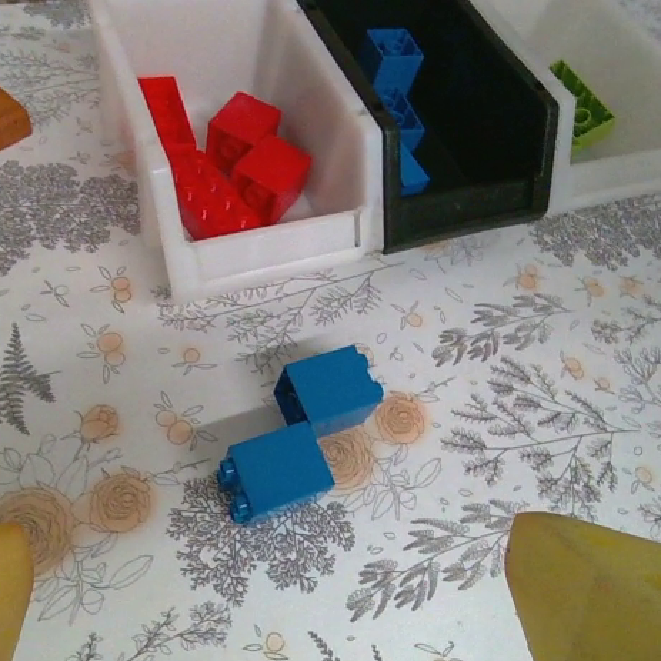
Suppose the lime green lego at (593, 120) and the blue lego at (270, 471) were shifted, keeping their distances from the camera, so it looked straight through both. Which would be at the back, the blue lego at (270, 471) or the lime green lego at (593, 120)? Format: JSON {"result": "the lime green lego"}
If you covered the left half of this photo with your hand, would most of the lime green lego at (593, 120) still be visible? Format: JSON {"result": "yes"}
Which way does the lime green lego at (593, 120) travel if it's shoved outward, away from the photo's middle, right or left? Format: JSON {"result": "right"}
Sweeping your gaze down the frame from its upper edge, which would you notice first, the blue lego at (270, 471) or the lime green lego at (593, 120)? Format: JSON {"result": "the lime green lego"}
